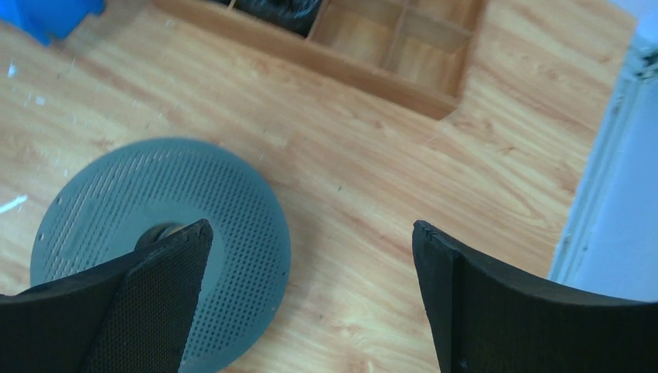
Which half of the photo should I crop off to keep the part of the blue bin at (46, 19), right or left?
Right
Which side of the blue bin at (46, 19) would you tap to send it toward the middle of the picture, left or right?
Left
